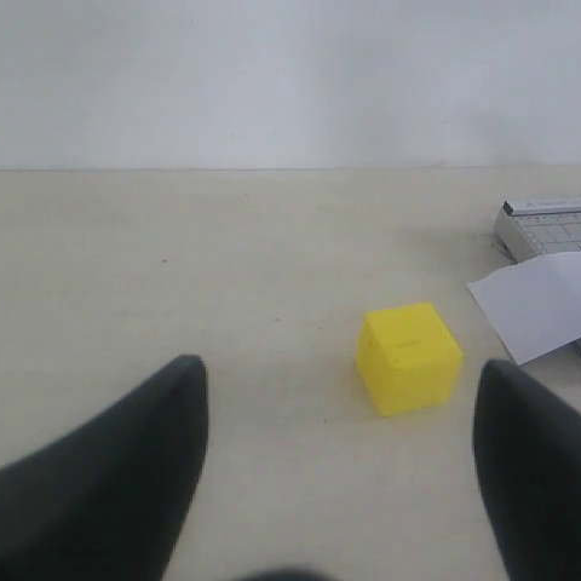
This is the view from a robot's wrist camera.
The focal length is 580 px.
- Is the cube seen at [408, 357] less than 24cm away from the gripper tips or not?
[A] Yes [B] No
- [B] No
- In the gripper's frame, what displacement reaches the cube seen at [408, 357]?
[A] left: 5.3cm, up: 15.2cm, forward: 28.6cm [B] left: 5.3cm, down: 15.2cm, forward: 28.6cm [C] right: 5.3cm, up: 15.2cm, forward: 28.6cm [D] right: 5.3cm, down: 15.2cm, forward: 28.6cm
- [D] right: 5.3cm, down: 15.2cm, forward: 28.6cm
